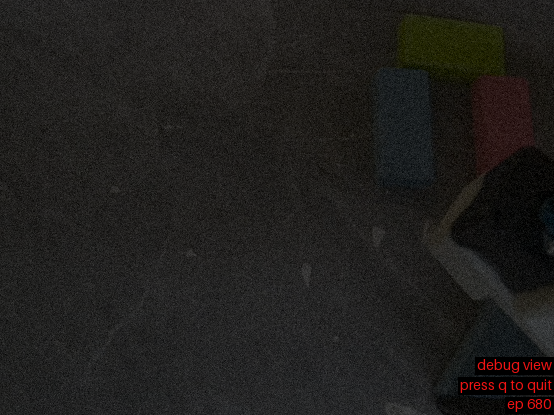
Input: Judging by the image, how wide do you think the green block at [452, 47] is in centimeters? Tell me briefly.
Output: The physical width of the green block at [452, 47] comes out to 3.4 centimeters.
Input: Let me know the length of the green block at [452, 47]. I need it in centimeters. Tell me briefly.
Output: At its longest, the green block at [452, 47] measures roughly 6.4 centimeters.
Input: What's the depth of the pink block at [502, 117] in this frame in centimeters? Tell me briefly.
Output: Along the camera's viewing axis, the pink block at [502, 117] is 30.5 centimeters out.
